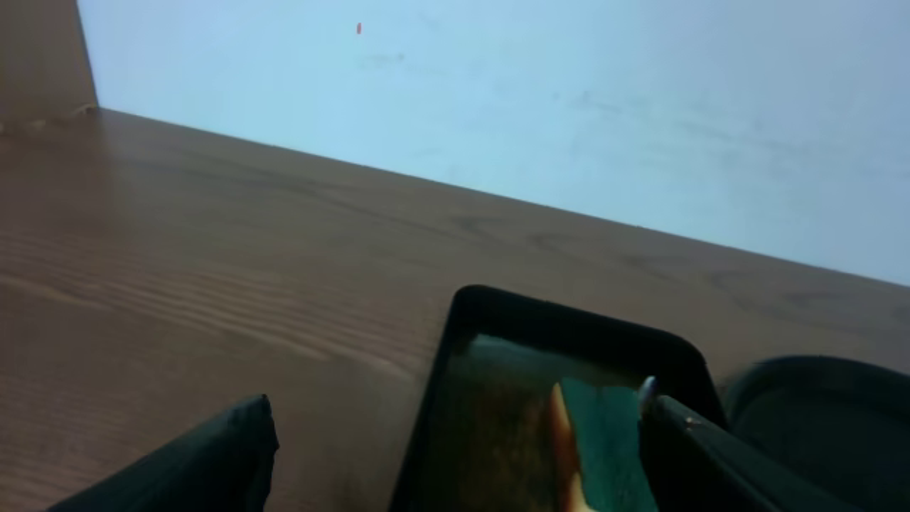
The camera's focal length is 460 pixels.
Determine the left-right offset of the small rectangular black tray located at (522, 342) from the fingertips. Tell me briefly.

Around 50 millimeters to the right.

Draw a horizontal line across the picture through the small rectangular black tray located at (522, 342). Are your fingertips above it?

No.

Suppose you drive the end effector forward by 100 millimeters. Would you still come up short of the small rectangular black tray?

Yes

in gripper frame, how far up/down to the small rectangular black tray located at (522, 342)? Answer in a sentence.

You'd move 145 millimeters down.

